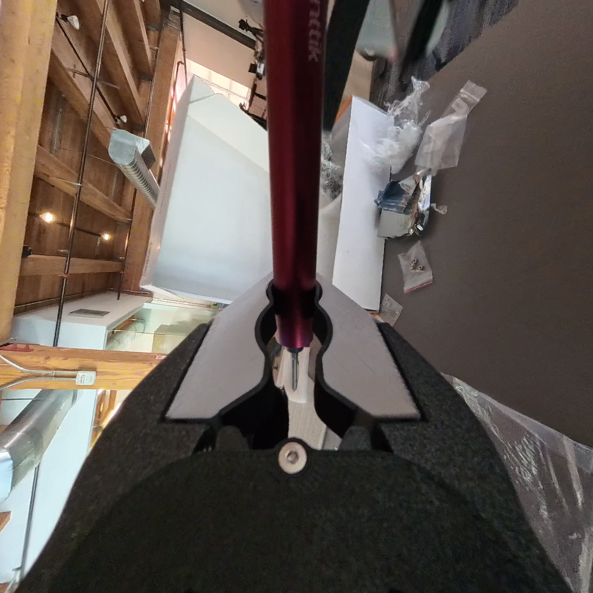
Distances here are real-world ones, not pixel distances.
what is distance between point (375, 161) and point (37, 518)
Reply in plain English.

Roughly 5.746 metres in a straight line.

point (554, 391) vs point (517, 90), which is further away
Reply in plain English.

Point (517, 90) is further.

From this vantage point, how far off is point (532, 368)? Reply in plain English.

Estimated at 0.201 metres.

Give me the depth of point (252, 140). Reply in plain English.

Approximately 0.510 metres.

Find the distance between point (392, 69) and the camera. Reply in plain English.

Somewhere near 2.090 metres.

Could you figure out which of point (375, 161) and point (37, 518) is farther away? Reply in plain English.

Point (37, 518) is the farther one.

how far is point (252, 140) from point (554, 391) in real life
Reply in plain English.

It comes to 0.581 metres.

